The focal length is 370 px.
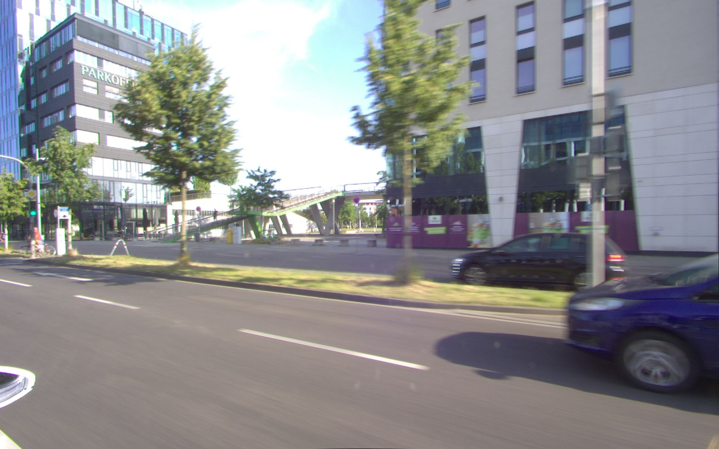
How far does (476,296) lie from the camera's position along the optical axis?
7.91 m

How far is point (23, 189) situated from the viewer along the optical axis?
20.6 m

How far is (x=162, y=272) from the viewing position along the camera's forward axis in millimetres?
12298

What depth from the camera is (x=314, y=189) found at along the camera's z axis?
184 feet

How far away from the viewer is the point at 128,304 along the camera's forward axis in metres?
7.60

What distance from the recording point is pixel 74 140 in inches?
771

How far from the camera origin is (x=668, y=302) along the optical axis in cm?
353

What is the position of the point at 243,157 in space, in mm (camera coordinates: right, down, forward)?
(-4853, -2951, 15307)

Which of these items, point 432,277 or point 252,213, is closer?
point 432,277

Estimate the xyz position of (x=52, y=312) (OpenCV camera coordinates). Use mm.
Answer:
(-5782, 1464, 6904)

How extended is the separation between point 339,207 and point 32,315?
2062 inches

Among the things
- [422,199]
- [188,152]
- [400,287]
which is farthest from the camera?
[422,199]

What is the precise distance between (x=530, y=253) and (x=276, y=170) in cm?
2946

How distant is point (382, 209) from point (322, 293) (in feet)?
112

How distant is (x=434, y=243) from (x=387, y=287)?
14.5 metres

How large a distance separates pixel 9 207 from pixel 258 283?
24.4m

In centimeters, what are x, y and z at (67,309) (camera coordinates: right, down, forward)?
(-568, 147, 715)

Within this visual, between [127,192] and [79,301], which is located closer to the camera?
[79,301]

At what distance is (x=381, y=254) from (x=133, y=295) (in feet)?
43.2

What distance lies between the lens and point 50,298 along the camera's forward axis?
8411mm

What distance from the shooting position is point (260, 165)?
3438cm

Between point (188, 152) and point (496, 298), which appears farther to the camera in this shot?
point (188, 152)

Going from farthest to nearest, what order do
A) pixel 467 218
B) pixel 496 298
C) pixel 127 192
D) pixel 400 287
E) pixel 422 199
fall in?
pixel 127 192 > pixel 422 199 > pixel 467 218 > pixel 400 287 > pixel 496 298
